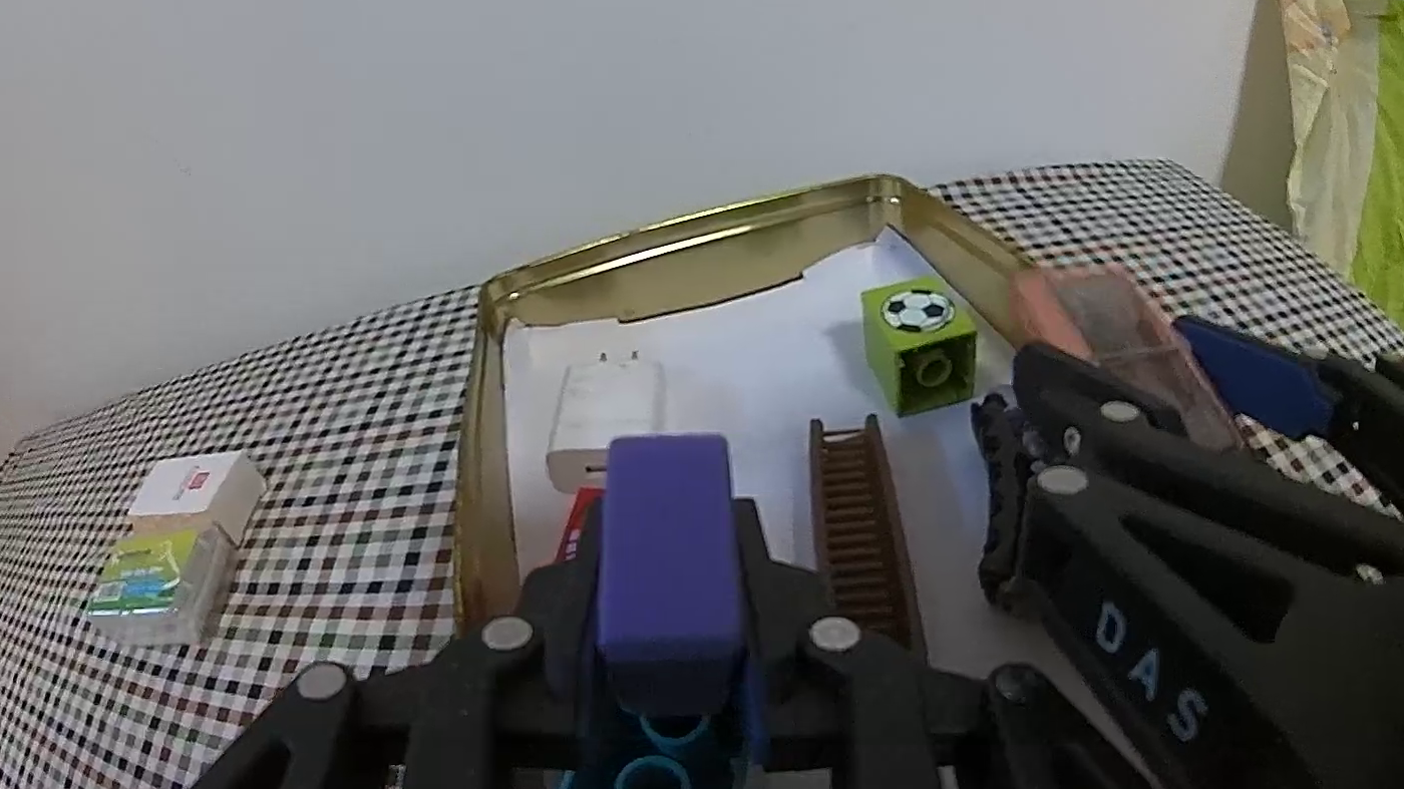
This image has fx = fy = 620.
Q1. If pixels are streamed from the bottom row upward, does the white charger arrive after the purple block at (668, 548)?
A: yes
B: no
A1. A

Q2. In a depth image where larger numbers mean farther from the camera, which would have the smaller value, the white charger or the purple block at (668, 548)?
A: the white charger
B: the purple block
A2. B

